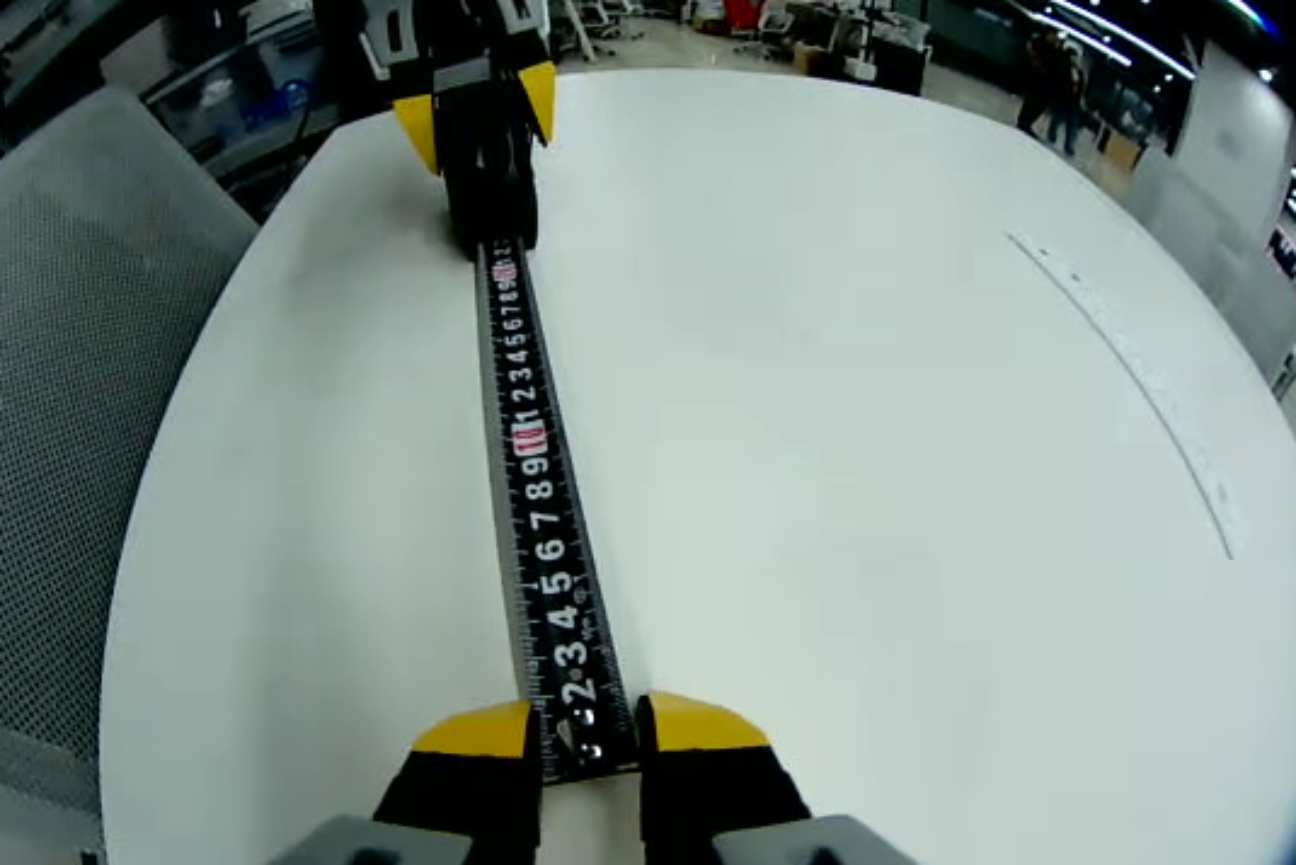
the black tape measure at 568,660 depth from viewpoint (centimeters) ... 12.2
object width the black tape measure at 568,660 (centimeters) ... 2.5
